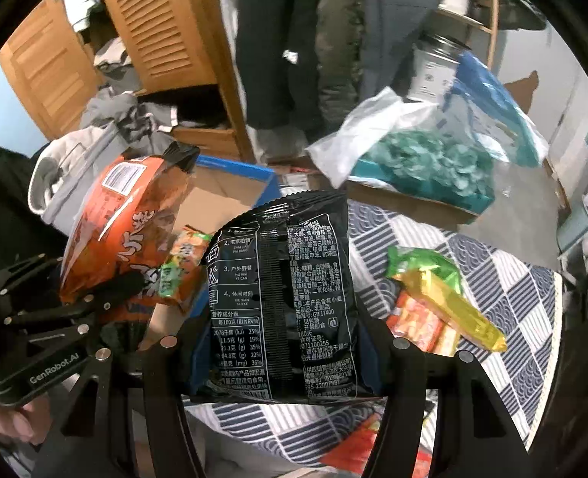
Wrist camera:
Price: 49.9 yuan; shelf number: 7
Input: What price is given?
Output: 49.9 yuan
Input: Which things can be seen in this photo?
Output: There are several snack packets, a patterned cloth, an open box, hanging dark clothes, a wooden slatted cabinet and black gripper parts.
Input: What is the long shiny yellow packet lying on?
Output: A patterned cloth
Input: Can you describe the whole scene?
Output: A black gripper holds a dark package covered in white printed text above a cluttered area. Colourful packets lie on a patterned cloth beside an open box with a blue edge. Dark clothes hang in the background near a wooden cabinet with slatted doors.
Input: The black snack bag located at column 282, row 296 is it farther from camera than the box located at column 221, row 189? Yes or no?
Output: no
